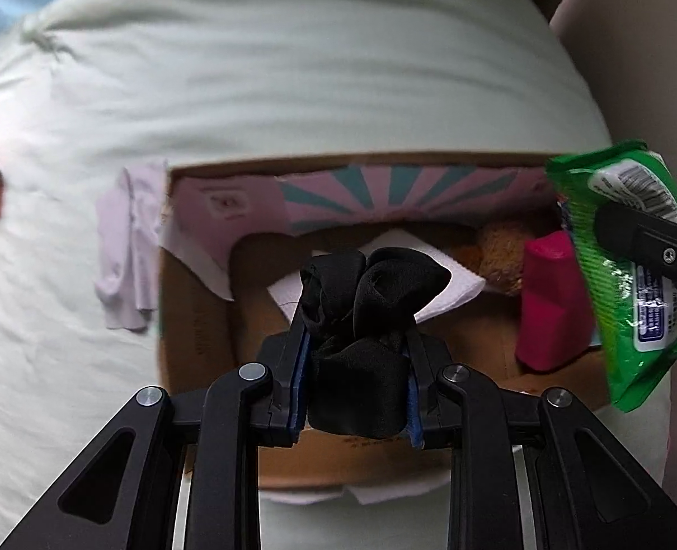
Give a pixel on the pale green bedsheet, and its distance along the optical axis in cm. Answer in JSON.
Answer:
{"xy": [299, 75], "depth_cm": 30.1}

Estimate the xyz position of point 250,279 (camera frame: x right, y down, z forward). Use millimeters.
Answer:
(-66, 4, 252)

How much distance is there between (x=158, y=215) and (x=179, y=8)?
0.29 m

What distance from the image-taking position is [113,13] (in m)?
0.29

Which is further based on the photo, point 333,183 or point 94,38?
point 94,38

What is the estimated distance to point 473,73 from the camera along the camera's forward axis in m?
0.31

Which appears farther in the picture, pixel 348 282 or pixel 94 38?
pixel 94 38

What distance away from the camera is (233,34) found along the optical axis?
30.8 centimetres

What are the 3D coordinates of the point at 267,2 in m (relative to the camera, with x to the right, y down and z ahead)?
(-0.093, -0.324, 0.316)

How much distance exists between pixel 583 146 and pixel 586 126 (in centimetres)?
3.6

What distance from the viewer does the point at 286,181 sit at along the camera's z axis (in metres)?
0.19

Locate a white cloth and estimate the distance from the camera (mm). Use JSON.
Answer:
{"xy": [464, 281], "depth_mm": 202}

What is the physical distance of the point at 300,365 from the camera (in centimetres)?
8.6

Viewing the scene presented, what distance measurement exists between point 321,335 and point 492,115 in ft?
1.04

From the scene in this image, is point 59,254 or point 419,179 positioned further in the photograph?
point 59,254

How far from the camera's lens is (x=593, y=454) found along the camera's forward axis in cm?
5.1

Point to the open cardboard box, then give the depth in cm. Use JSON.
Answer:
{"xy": [187, 327], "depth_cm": 18.2}

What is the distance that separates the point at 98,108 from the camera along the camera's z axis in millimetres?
289

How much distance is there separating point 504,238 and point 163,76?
37.3 cm

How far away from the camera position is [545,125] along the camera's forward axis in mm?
305

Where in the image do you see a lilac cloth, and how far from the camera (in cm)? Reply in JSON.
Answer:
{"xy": [128, 248], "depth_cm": 25.5}
